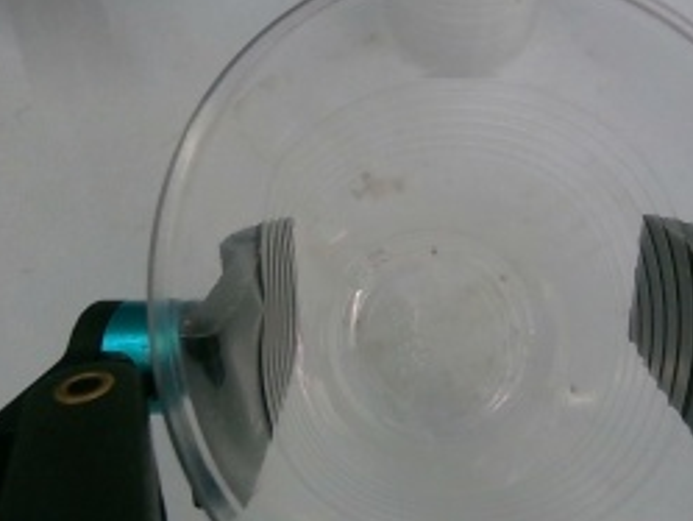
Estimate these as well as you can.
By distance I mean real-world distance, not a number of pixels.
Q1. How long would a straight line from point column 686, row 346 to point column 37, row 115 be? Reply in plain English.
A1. 26.6 centimeters

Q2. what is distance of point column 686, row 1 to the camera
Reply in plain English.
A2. 26.7 centimeters, roughly.

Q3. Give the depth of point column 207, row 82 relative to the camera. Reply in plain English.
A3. About 26.5 centimeters from the camera.

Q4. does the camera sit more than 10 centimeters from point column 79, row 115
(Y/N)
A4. Y.

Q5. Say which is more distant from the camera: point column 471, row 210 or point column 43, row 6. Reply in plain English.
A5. Point column 43, row 6 is the more distant one.

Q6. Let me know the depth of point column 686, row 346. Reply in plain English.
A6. 7.5 centimeters.

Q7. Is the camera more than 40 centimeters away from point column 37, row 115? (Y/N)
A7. N.

